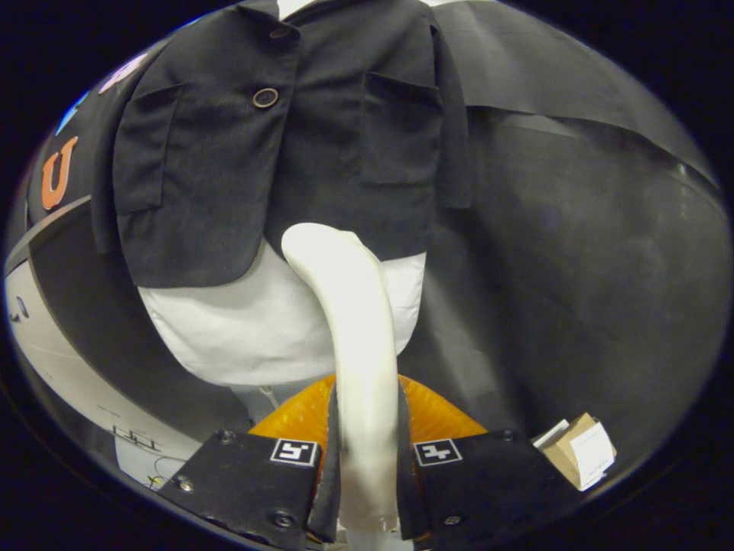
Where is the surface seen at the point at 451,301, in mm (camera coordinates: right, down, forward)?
(207, 72, 579)

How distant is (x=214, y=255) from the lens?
15.2 centimetres

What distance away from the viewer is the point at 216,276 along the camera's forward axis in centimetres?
15.9

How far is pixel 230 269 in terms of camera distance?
0.524 ft

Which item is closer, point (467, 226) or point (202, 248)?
point (202, 248)

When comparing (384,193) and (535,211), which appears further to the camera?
(535,211)

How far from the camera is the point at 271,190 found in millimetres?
154

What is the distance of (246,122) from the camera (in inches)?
4.57

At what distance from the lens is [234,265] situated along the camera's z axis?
159 mm

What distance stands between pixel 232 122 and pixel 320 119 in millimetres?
62

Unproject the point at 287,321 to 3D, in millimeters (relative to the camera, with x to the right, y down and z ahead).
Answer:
(-68, 45, 200)

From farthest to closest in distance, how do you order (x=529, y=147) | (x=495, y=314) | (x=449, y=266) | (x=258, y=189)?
(x=449, y=266) → (x=495, y=314) → (x=529, y=147) → (x=258, y=189)

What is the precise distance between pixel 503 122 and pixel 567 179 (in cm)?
17.9

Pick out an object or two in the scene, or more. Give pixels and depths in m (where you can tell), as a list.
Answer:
- garment steamer [355,343]
- dark jacket [275,138]: 0.135 m
- small cardboard box [580,451]
- white mannequin torso [221,337]: 0.187 m

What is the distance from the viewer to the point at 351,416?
94 mm

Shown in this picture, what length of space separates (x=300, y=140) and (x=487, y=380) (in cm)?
64.1

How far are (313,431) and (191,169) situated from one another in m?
0.19

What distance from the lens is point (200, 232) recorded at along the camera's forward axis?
0.465ft
